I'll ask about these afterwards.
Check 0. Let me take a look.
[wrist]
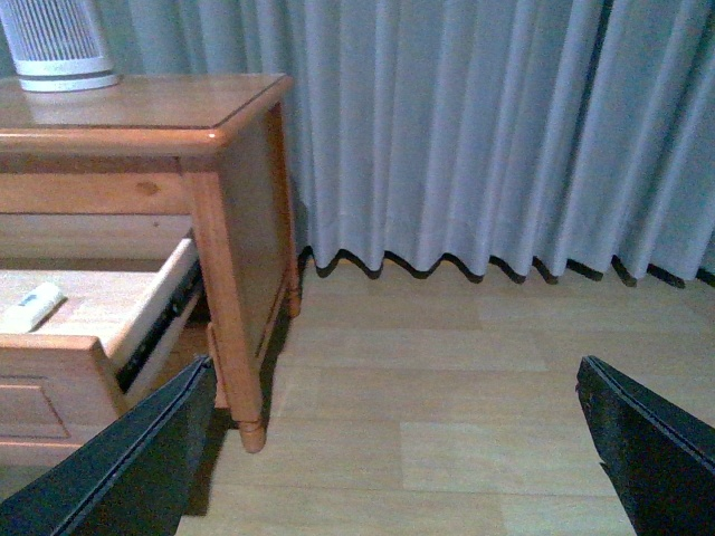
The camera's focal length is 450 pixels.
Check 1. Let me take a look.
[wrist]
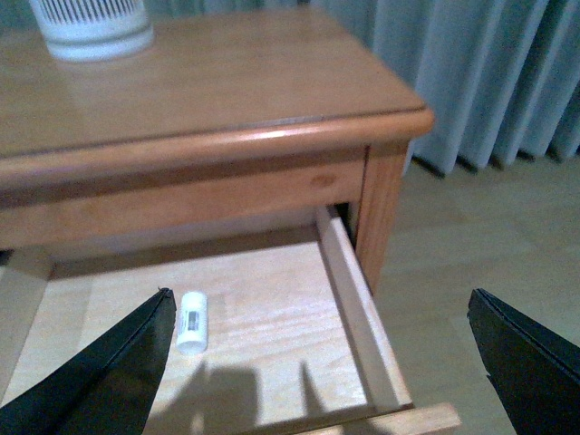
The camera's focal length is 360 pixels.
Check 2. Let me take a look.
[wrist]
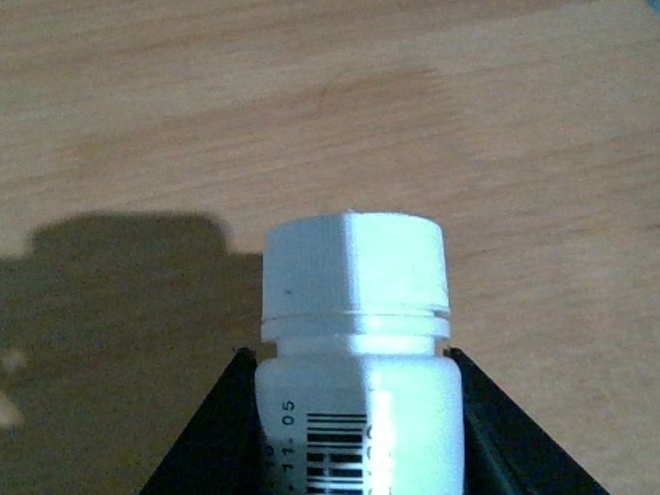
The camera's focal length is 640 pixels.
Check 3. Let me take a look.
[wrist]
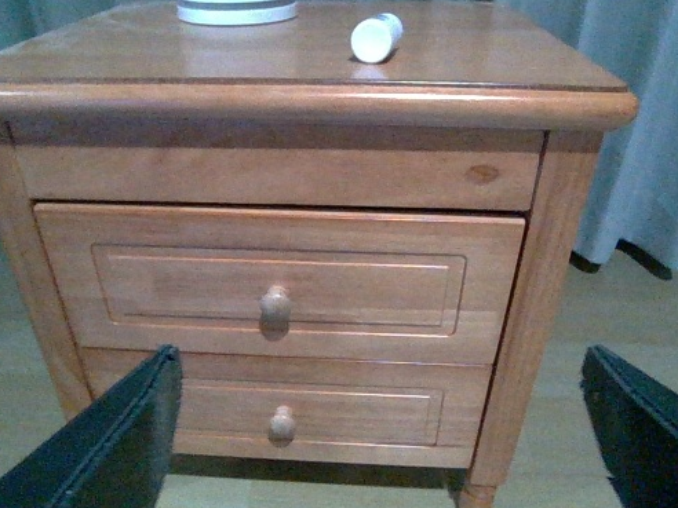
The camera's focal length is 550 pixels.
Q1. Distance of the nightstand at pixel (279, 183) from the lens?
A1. Roughly 0.398 m

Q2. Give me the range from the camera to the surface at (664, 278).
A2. Roughly 1.046 m

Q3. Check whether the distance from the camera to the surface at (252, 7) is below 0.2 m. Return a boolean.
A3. False

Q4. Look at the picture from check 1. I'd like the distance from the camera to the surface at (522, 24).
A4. Roughly 0.801 m

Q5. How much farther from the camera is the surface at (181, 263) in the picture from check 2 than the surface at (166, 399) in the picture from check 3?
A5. 0.071 m

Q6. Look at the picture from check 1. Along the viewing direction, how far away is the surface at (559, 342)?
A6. Roughly 0.076 m

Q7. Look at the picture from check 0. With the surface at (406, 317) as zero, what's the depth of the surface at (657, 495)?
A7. Roughly -0.936 m

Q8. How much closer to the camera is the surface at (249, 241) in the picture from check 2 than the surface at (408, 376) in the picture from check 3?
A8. 0.338 m

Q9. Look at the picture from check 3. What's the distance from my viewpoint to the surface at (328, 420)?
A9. Roughly 0.542 m

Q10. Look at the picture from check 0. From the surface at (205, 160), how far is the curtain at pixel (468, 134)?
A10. Roughly 0.669 m

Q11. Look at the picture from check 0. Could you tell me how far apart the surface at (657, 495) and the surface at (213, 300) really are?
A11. Roughly 0.486 m

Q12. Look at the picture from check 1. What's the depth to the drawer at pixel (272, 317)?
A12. Roughly 0.382 m

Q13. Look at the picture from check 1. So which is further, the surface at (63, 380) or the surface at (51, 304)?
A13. The surface at (51, 304)

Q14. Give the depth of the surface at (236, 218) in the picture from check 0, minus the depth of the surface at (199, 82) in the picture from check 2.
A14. 0.318 m

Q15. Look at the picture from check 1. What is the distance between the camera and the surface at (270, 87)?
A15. Roughly 0.327 m

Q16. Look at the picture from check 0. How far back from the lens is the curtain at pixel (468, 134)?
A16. Roughly 0.953 m

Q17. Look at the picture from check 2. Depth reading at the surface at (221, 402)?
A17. Roughly 0.083 m

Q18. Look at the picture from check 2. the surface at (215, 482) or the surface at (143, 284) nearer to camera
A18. The surface at (215, 482)

